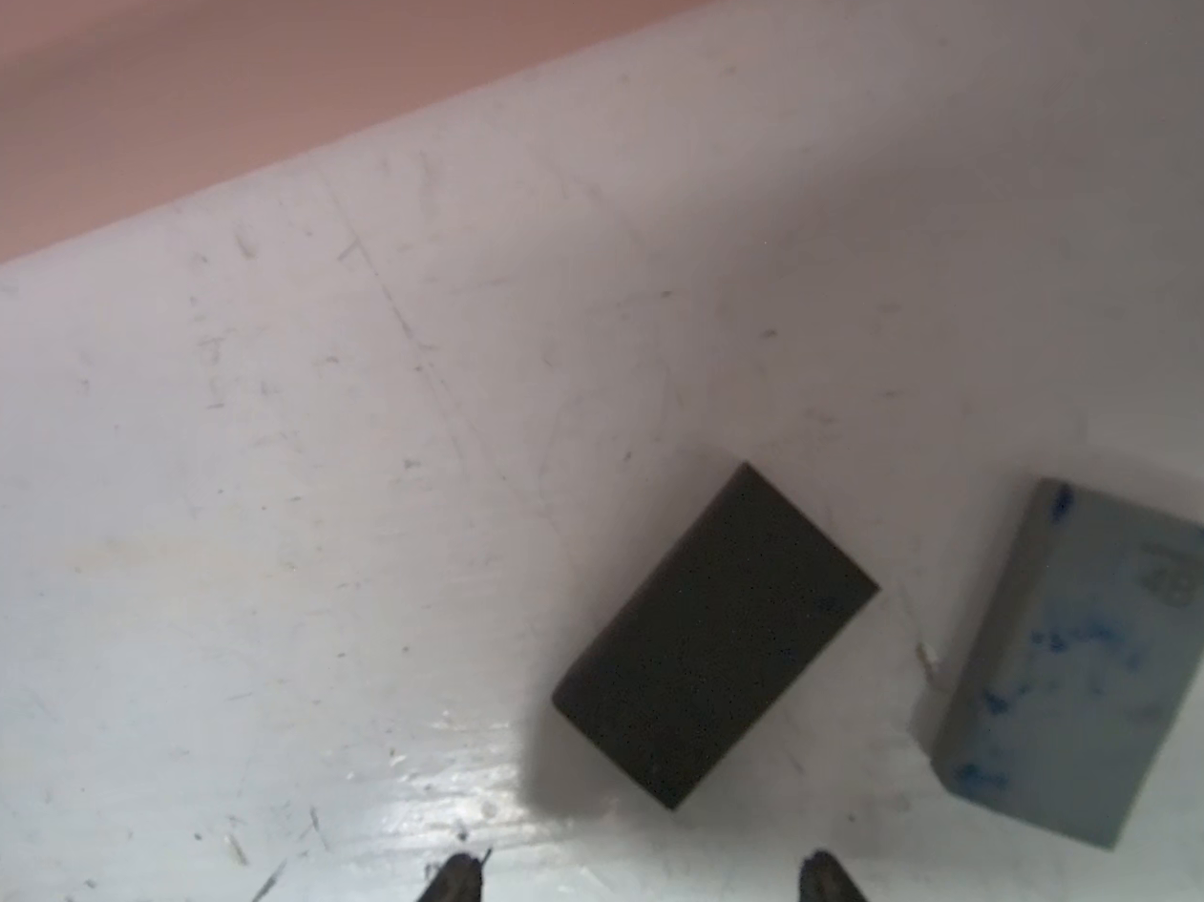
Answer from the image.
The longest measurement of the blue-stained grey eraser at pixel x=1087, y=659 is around 44 millimeters.
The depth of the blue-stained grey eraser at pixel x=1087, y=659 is 89 millimeters.
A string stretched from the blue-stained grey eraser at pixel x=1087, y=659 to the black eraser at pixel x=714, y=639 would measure 51 millimeters.
